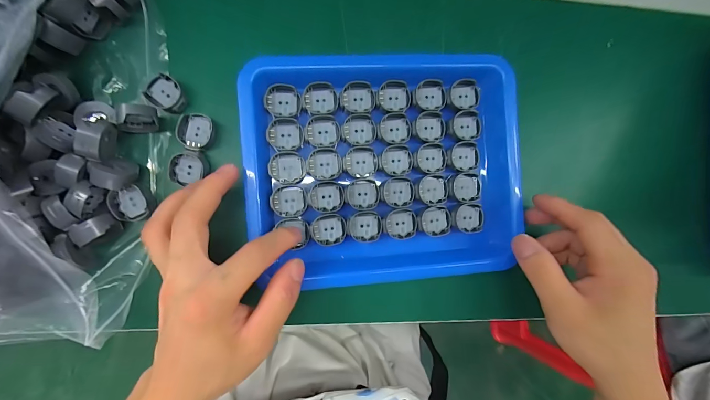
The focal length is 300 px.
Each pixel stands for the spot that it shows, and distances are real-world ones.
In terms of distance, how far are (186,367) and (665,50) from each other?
48.7 cm

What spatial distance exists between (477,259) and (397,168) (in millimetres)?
101

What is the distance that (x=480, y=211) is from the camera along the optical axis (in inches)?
10.33

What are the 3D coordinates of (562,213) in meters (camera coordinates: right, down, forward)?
(0.156, 0.010, 0.227)

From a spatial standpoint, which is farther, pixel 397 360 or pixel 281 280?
pixel 397 360

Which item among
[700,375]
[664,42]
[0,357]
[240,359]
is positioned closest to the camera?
[240,359]

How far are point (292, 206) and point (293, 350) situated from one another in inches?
7.26

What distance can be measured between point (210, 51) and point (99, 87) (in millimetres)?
87

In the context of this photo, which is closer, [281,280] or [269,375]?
[281,280]

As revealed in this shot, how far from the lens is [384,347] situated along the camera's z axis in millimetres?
376

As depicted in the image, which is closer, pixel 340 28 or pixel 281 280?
pixel 281 280

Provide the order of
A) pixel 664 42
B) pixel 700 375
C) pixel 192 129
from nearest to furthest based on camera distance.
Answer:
pixel 192 129
pixel 664 42
pixel 700 375

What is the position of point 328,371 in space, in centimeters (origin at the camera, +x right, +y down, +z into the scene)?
(-2.8, 18.0, 31.7)

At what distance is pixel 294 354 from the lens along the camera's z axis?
12.99 inches

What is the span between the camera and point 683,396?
522 mm

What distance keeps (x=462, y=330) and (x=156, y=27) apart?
1.127 meters

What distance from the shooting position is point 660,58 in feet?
0.978

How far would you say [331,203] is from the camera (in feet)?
0.813

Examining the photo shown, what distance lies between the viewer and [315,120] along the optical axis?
0.245 m

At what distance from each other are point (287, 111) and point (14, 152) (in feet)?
0.605

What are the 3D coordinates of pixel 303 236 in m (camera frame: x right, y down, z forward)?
(-0.042, 0.030, 0.245)

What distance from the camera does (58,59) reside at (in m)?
0.225

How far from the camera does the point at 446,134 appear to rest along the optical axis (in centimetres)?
25.8
